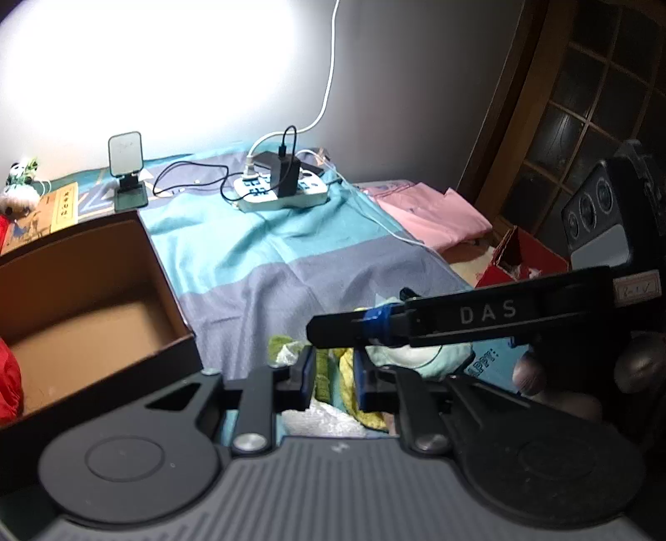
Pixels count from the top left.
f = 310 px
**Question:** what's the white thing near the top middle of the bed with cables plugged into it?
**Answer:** it's a power strip.

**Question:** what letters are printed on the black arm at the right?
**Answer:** it says "das" in light capital letters.

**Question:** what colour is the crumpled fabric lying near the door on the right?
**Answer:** it's pink.

**Question:** Estimate the distance that separates the open brown cardboard box @ (157, 266) and pixel (360, 299).
**Answer:** I'd say 26.2 cm.

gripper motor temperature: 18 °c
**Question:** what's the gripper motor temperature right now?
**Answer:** 18 °c

**Question:** Let me know whether the open brown cardboard box @ (157, 266) is farther from the camera than 15 cm.
**Answer:** yes

**Question:** Pixel (271, 361) closer than pixel (384, 379)?
**Answer:** no

